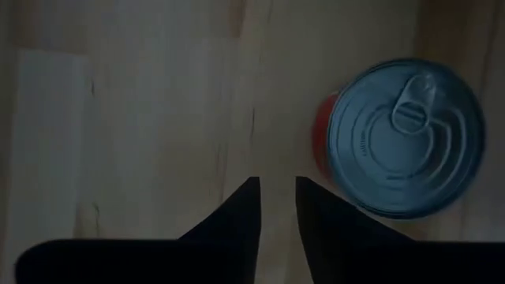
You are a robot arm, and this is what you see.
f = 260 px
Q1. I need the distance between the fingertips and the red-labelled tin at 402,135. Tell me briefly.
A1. Around 7.9 centimeters, I'd say.

